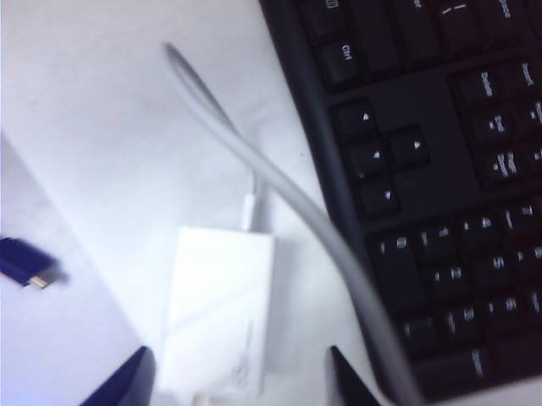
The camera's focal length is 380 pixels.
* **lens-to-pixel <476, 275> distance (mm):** 180
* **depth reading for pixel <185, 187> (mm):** 194
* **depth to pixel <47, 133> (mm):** 192
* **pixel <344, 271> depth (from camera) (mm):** 195
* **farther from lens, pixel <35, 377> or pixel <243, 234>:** pixel <35, 377>
